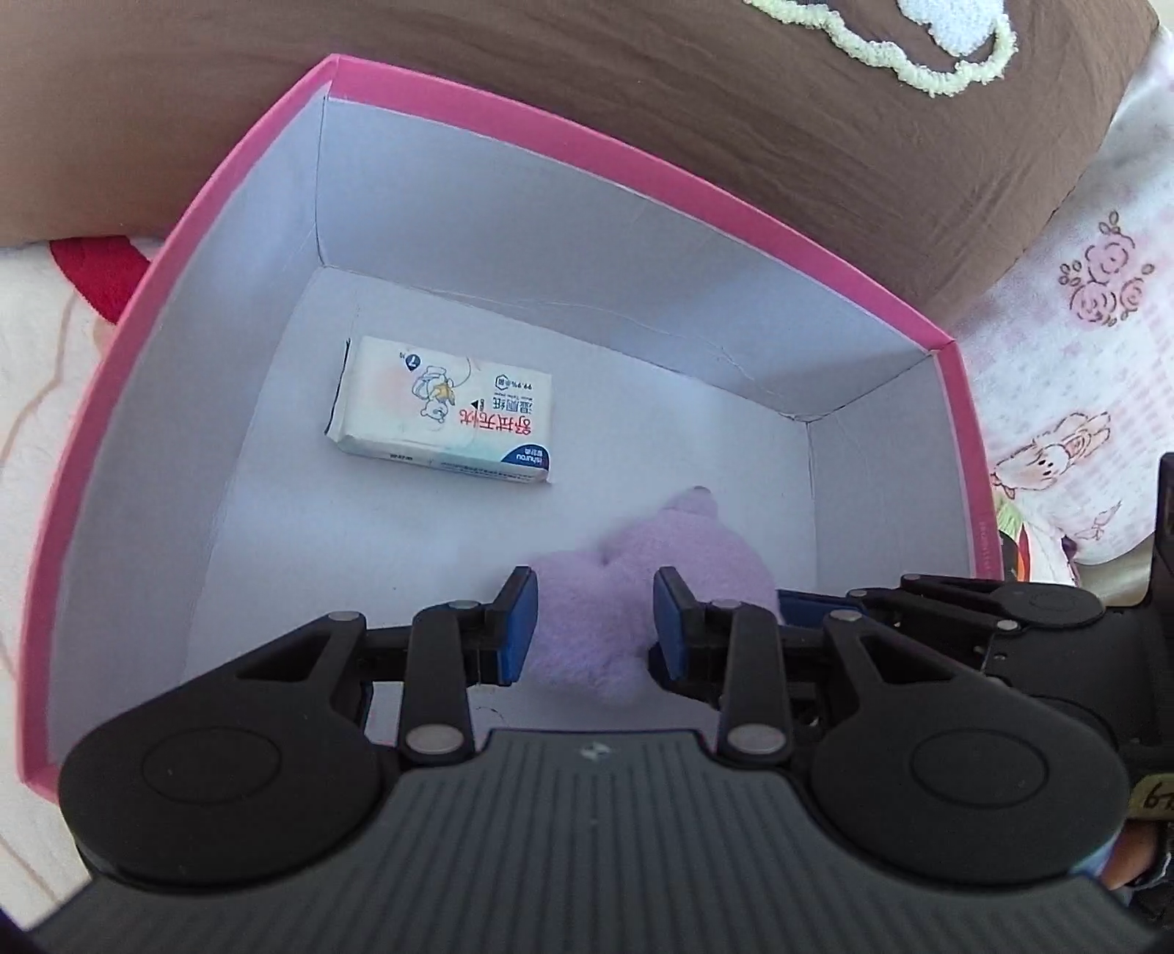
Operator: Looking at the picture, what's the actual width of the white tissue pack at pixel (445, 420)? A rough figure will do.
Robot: 43 millimetres
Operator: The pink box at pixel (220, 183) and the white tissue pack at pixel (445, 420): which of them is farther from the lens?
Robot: The white tissue pack
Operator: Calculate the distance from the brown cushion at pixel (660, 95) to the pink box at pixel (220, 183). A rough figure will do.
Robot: 138 millimetres
